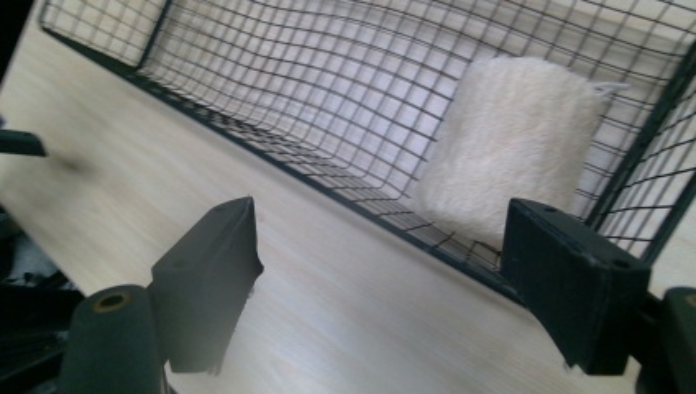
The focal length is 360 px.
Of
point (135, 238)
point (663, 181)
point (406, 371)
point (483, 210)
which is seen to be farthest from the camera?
point (135, 238)

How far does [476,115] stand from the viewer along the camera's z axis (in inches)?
5.90

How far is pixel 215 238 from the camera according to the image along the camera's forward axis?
0.246 ft

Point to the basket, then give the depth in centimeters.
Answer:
[312,123], 24.8 centimeters

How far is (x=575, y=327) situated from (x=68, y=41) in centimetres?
31.2

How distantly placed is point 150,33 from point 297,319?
28.3 cm

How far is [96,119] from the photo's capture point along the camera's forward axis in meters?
0.34

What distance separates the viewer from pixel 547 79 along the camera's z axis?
0.458 ft

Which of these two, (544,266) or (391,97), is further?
(391,97)

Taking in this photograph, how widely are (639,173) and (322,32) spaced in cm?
20.7

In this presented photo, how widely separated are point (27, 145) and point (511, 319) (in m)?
0.39

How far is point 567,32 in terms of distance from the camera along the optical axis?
0.630ft

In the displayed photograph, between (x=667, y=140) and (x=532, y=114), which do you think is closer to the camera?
(x=532, y=114)

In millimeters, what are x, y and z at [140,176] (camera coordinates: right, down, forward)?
(-180, -19, 309)

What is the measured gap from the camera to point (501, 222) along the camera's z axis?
0.14 metres

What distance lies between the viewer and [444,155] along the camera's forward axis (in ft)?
0.51

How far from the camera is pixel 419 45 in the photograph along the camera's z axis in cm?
22.3

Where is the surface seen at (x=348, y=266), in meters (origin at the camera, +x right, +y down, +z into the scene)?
(0.001, 0.044, 0.229)
